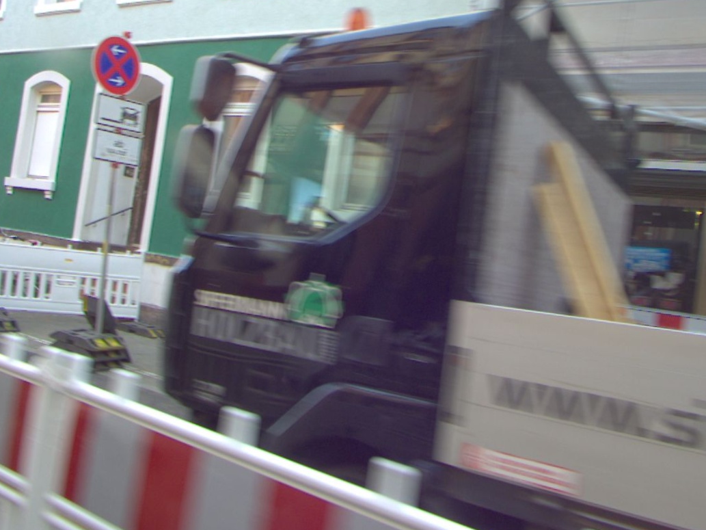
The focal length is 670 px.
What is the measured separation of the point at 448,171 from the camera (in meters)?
2.48

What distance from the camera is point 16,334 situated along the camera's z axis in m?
8.64

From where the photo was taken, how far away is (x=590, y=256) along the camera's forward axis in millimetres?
2561

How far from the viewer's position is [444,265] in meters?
2.48

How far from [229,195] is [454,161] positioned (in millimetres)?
1119

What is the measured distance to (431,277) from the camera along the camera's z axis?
8.24 ft

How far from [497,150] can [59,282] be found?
29.3 feet

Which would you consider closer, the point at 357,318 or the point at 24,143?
the point at 357,318

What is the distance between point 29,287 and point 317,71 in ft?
26.5

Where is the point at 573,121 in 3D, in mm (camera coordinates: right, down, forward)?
(981, -615, 2982)

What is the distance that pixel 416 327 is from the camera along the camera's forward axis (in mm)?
2509

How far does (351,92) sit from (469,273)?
1225 mm

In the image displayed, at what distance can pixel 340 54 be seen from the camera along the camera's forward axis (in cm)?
291

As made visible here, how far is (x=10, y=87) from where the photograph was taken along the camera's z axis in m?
12.8

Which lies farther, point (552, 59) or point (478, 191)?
point (552, 59)

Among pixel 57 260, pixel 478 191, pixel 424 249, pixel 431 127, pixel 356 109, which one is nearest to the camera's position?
pixel 478 191

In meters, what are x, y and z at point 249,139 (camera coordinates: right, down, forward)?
(-0.47, -0.56, 3.09)

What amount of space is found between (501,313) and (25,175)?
41.0 ft

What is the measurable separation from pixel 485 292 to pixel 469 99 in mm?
681

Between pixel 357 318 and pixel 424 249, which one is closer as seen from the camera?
pixel 424 249

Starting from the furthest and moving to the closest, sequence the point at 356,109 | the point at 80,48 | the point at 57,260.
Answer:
the point at 80,48 → the point at 57,260 → the point at 356,109

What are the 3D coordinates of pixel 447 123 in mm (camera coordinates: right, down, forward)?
(368, -525, 2587)

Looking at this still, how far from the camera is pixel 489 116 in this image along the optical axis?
2.29 meters
